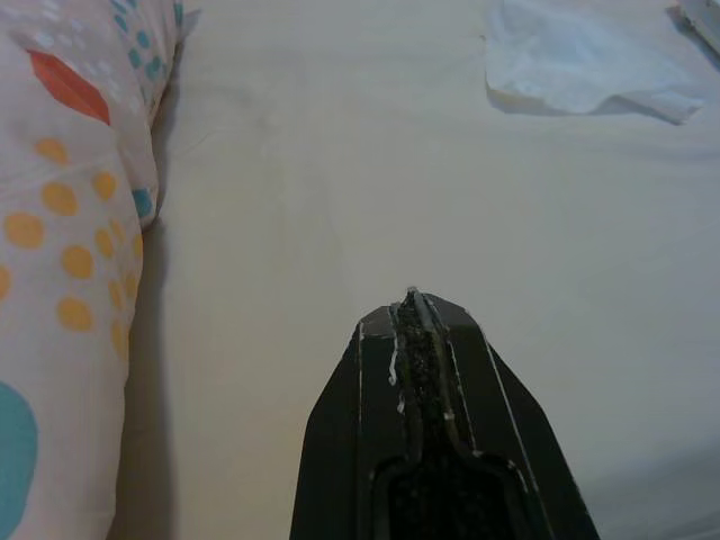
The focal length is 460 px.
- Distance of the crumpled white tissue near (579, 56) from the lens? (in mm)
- 293 millimetres, roughly.
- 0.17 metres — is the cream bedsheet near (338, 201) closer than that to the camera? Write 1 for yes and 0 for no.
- 0
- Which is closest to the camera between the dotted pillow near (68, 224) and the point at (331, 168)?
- It's the dotted pillow near (68, 224).
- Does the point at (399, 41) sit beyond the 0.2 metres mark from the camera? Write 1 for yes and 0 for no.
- 1
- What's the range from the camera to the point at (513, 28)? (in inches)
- I'd say 13.0 inches.
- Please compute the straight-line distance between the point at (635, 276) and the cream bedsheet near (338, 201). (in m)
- Estimated: 0.164 metres.
